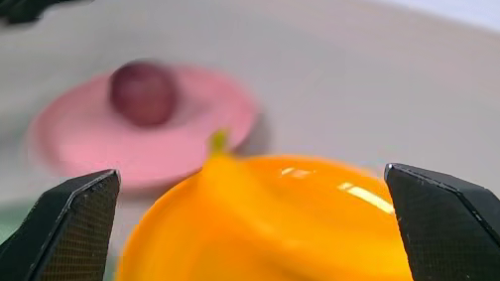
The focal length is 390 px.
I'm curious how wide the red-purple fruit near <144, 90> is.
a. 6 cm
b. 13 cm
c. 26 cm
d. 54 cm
a.
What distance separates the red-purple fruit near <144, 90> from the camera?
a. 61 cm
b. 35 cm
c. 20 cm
b.
